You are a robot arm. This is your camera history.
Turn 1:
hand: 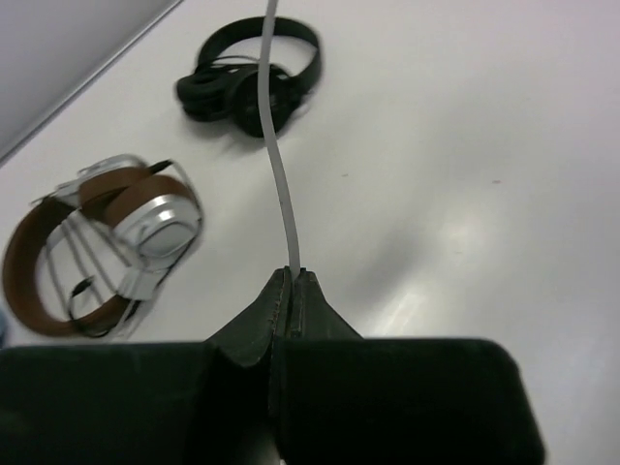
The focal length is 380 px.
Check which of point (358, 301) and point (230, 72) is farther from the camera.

Point (230, 72)

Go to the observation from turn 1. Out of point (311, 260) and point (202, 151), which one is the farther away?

Point (202, 151)

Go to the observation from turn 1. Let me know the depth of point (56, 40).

0.481 m

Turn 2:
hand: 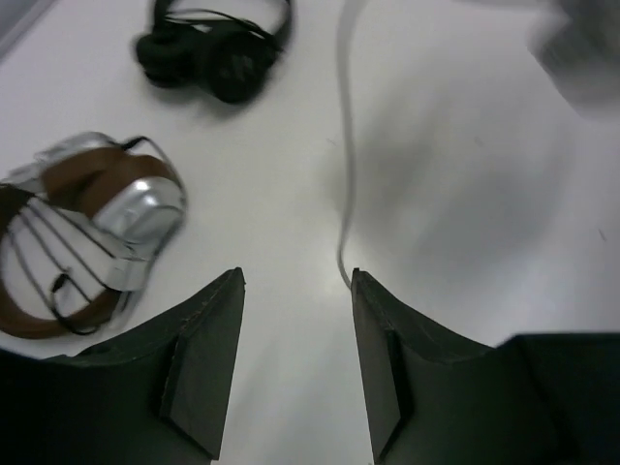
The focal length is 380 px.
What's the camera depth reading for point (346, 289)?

0.332 m

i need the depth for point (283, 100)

0.383 m

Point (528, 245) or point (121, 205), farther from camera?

Point (528, 245)

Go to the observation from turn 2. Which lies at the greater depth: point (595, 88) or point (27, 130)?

Point (27, 130)

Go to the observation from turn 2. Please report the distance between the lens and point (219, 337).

0.116 m

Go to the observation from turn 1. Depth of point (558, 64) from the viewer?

0.398 m

